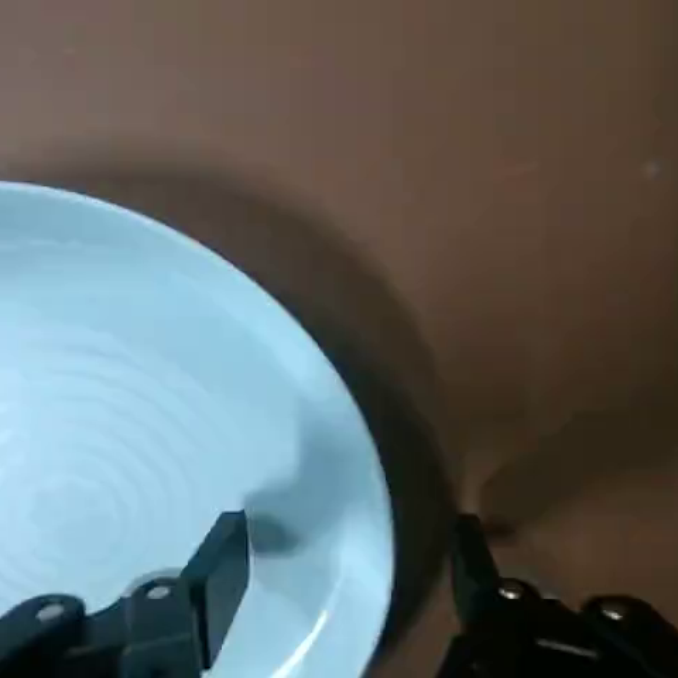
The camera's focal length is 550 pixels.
[INFO] fingertip centering move for the plate at (98, 424) (centimeters): 6.7 to the left and 3.3 up
